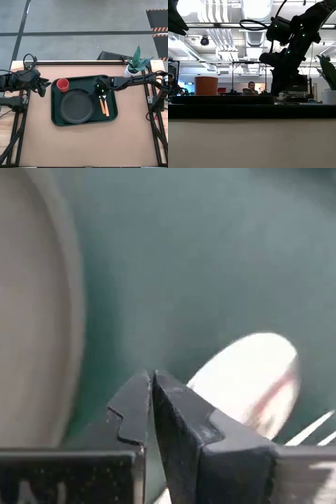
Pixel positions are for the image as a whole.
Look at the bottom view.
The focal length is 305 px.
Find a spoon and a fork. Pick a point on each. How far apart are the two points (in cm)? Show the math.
Spoon: at (250, 378), depth ≈ 13.4 cm
Fork: at (312, 430), depth ≈ 13.9 cm
Difference in the image plane ≈ 4.0 cm
Depth difference = 13.9 - 13.4 = 0.5 cm
Distance = √(difference in the image plane² + depth difference²) = √(4.0² + 0.5²) = 4.0 cm
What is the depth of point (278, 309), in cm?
14.8
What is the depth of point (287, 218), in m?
0.151
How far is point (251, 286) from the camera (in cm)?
15.1
